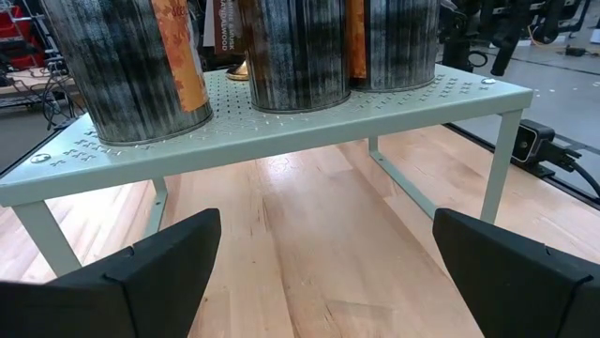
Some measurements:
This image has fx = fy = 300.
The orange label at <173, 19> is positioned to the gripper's left.
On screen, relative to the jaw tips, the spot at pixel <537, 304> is lower.
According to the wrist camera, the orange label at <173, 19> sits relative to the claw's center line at 78 mm up.
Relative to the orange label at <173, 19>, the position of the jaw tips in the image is lower.
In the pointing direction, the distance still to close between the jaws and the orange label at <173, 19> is 92 mm.
